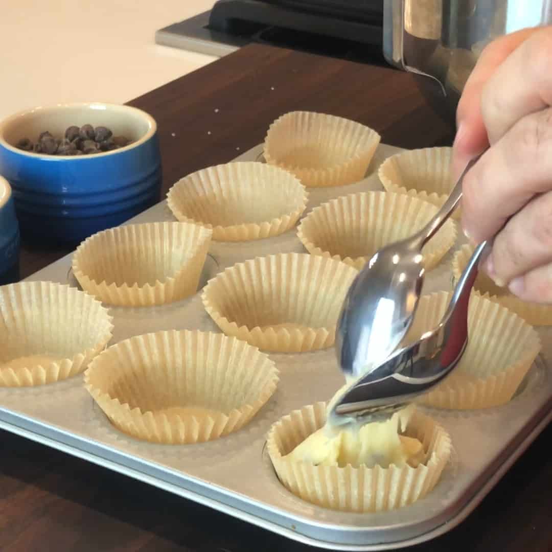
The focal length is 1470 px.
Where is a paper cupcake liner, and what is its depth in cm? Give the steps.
Location: (180, 385)
Endpoints: (86, 386), (276, 383)
Size in pixels = √((276 - 86)² + (386 - 383)²) = 190 px
Physical size ≈ 7.6 cm
Depth = focal length · physical size / size in pixels = 1470 · 7.6 / 190 = 58.8 cm
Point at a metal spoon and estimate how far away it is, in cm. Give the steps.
Location: (387, 297)
Endpoints: (342, 370), (478, 156)
Size in pixels = √((478 - 342)² + (370 - 156)²) = 254 px
Physical size ≈ 8.9 cm
Depth = focal length · physical size / size in pixels = 1470 · 8.9 / 254 = 51.5 cm
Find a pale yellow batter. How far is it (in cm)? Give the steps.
Location: (361, 443)
Endpoints: (286, 455), (419, 441)
Size in pixels = √((419 - 286)² + (455 - 441)²) = 134 px
Physical size ≈ 4.7 cm
Depth = focal length · physical size / size in pixels = 1470 · 4.7 / 134 = 51.6 cm
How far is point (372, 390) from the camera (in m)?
0.50
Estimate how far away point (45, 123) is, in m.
0.71
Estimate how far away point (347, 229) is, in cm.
70.0
